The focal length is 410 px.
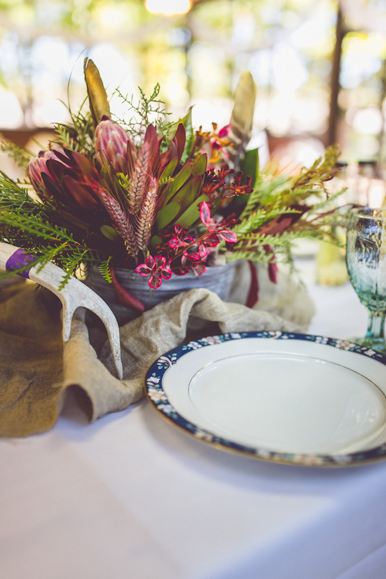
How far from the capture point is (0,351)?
55 cm

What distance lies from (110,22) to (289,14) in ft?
7.90

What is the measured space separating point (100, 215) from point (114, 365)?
7.8 inches

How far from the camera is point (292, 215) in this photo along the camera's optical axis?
685mm

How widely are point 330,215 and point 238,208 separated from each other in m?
0.18

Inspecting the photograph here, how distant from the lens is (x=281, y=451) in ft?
1.13

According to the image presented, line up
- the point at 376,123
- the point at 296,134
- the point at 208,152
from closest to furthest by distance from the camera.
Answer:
the point at 208,152
the point at 376,123
the point at 296,134

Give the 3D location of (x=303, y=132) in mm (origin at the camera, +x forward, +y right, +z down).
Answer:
(5352, 1447, -2043)

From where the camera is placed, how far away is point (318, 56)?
16.2 feet

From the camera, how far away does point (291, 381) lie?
0.49m

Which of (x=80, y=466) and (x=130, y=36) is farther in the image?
(x=130, y=36)

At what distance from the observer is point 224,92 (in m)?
5.88

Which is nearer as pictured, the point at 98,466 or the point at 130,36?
the point at 98,466

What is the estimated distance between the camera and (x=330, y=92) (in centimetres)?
492

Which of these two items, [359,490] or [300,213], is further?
[300,213]

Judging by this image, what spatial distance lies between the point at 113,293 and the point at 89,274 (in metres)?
0.05

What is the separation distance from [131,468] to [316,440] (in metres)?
0.17

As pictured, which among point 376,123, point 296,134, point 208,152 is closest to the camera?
point 208,152

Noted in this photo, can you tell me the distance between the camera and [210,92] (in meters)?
5.88

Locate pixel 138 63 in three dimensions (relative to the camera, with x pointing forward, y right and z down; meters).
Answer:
(5.66, -0.75, -3.12)

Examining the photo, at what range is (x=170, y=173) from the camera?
50 cm

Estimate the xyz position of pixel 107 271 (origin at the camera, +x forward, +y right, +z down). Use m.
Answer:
(0.51, -0.11, -0.02)

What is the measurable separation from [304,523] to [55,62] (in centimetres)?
602
